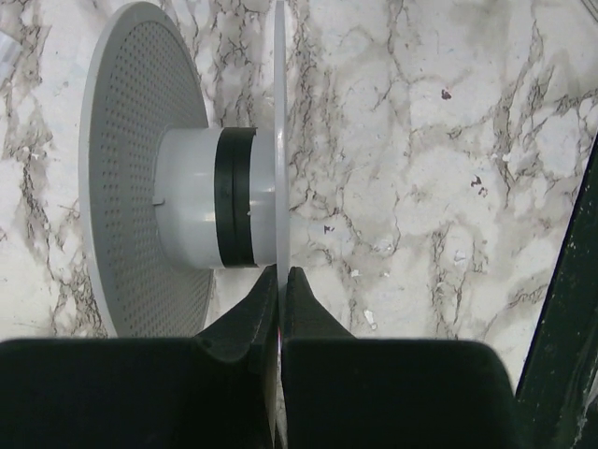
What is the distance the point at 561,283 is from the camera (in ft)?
1.09

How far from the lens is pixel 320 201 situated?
31.8cm

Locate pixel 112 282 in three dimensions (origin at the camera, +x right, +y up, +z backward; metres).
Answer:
(-0.070, -0.020, -0.135)

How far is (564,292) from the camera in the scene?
33.2cm

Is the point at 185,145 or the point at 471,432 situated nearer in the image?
the point at 471,432

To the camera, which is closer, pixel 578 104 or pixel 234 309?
pixel 234 309

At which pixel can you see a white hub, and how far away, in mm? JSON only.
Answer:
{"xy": [200, 198], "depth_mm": 174}

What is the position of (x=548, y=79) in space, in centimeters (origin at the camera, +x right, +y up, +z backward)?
(21.3, 13.0, -31.4)

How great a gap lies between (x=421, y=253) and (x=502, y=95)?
153 mm

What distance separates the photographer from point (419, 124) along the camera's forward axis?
0.32 meters

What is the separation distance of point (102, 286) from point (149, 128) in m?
0.08

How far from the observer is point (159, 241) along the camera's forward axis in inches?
6.92

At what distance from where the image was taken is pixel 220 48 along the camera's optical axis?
30.4cm

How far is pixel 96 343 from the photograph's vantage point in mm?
33

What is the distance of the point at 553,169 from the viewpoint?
32.1 centimetres

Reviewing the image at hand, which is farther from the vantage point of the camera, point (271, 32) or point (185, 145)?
point (271, 32)

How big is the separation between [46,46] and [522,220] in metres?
0.43

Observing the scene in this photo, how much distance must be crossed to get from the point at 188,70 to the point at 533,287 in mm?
335
